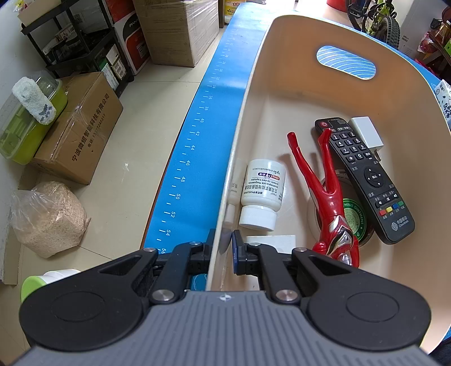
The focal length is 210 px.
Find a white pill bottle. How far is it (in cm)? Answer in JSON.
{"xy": [262, 191], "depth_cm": 18.4}
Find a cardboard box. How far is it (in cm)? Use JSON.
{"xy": [76, 127], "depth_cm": 57.1}
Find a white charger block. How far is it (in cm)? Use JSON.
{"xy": [366, 132], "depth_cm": 22.0}
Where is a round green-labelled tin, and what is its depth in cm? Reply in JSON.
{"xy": [352, 217], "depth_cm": 18.7}
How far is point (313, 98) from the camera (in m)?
0.254
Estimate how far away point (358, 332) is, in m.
0.037
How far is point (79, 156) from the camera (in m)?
0.621
